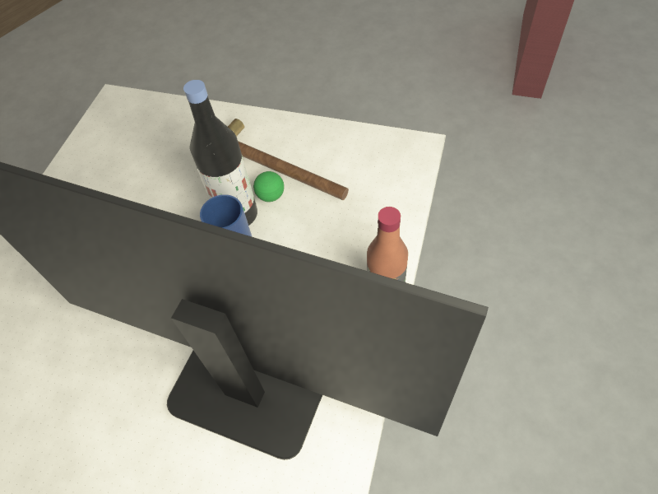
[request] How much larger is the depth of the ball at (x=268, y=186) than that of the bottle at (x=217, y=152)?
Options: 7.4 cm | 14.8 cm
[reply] 14.8 cm
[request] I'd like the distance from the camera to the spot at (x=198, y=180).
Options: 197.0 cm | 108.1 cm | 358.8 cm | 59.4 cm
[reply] 108.1 cm
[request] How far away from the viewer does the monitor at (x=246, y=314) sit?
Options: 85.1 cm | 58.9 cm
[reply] 58.9 cm
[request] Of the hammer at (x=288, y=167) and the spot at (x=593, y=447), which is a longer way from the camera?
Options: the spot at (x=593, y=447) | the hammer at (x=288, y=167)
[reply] the spot at (x=593, y=447)
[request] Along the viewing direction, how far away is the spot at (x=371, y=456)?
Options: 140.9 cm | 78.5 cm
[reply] 78.5 cm
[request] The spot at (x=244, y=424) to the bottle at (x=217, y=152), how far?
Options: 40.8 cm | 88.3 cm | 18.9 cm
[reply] 40.8 cm
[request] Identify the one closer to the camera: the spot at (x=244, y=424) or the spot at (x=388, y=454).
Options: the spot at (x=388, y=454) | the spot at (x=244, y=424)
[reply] the spot at (x=244, y=424)
